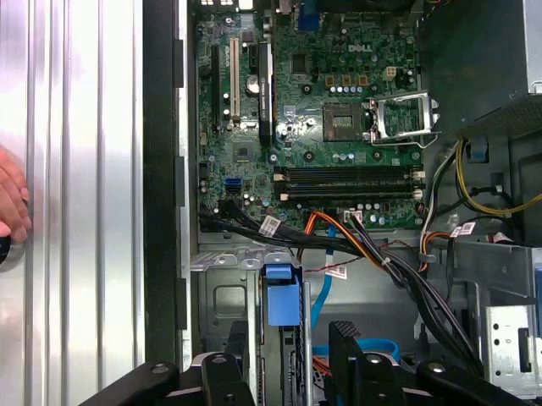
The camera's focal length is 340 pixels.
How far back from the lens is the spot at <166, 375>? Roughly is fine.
101 millimeters
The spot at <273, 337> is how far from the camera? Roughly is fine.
224 millimeters
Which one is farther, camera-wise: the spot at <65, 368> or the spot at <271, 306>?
the spot at <65, 368>
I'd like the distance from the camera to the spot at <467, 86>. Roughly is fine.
298 millimeters
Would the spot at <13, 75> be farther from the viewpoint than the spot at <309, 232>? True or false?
true
